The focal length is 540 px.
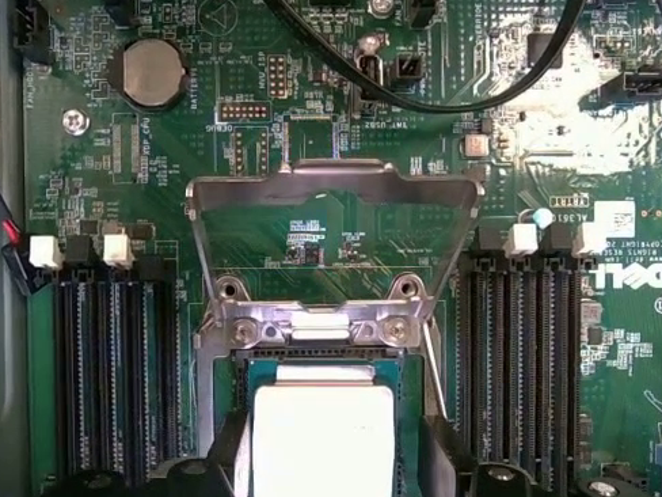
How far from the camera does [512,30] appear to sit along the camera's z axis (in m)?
0.17

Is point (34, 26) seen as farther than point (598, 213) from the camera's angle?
No

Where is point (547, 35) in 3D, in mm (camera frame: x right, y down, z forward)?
(68, -66, 176)

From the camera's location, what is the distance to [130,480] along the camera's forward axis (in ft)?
0.52

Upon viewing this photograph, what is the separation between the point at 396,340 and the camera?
0.16 m

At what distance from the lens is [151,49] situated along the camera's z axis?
0.526ft

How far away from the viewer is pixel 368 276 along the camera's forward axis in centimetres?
16.9

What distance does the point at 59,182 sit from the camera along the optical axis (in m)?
0.16

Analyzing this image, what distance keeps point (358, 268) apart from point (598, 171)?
0.08 m

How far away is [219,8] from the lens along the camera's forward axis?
16.8cm

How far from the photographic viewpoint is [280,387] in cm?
15.7

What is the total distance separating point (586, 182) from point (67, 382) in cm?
17.4

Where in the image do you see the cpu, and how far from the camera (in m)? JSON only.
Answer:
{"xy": [322, 455], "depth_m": 0.157}

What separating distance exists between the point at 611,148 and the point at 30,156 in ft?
0.60

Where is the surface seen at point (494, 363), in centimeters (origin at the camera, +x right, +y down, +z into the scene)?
(5.1, 3.6, 16.9)

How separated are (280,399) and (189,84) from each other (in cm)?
10.1

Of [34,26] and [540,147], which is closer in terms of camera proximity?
[34,26]
